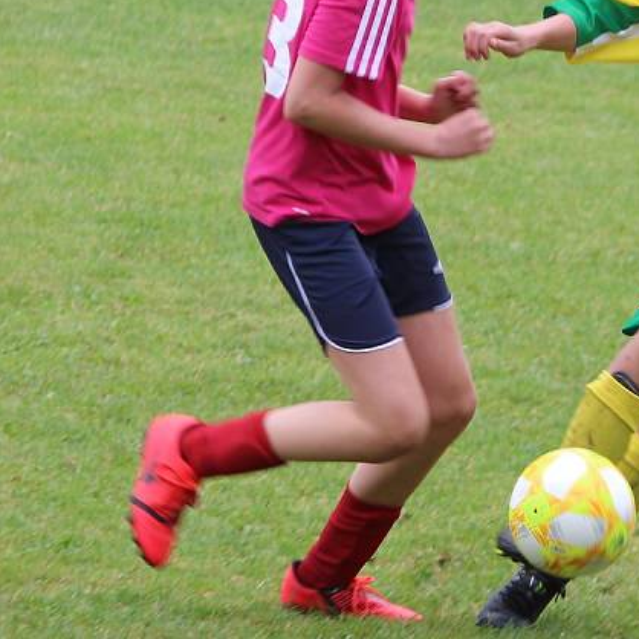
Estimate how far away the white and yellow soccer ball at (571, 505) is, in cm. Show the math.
Endpoints: (571, 447), (571, 579)
Physical size: about 28.7 cm
Size in the image = 579 - 447 = 132 px
Focal length: about 3930 px
Depth = focal length * physical size / size in the image = 3930 * 28.7 / 132 = 854.5 cm
